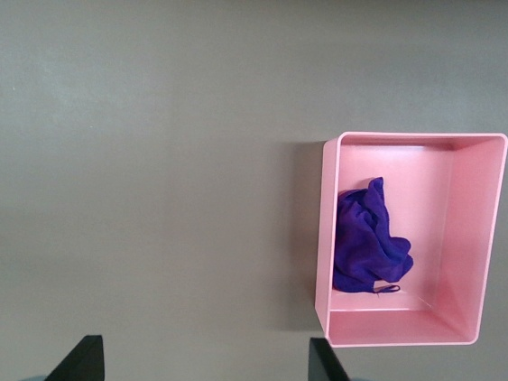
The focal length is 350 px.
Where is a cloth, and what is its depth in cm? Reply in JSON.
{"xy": [370, 256], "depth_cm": 55.1}
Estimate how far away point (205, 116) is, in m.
0.56
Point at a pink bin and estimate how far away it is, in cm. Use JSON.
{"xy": [442, 178], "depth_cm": 58.7}
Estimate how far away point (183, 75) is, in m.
0.54
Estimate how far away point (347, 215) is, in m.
0.55
